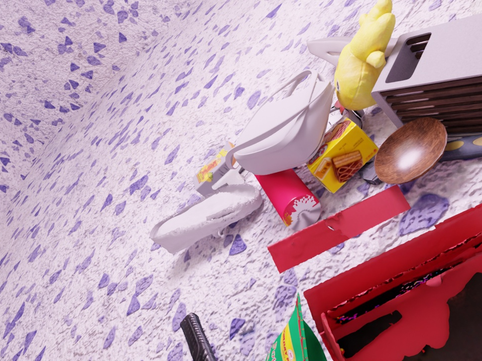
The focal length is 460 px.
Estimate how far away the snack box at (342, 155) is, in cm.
76.6
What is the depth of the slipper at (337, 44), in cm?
91.0
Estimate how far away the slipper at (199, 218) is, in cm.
92.5
